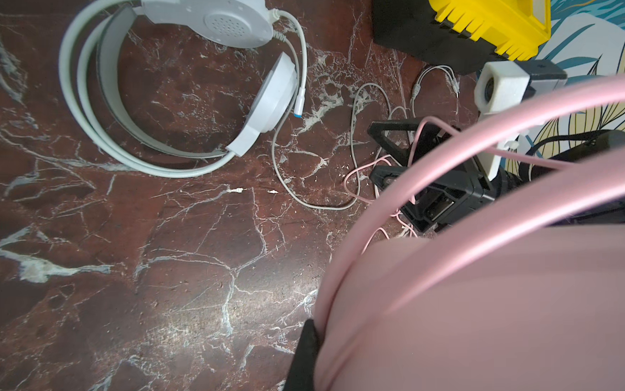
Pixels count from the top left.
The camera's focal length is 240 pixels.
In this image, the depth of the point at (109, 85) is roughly 24 cm.
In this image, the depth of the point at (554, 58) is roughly 56 cm.
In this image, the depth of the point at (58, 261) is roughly 25 cm.
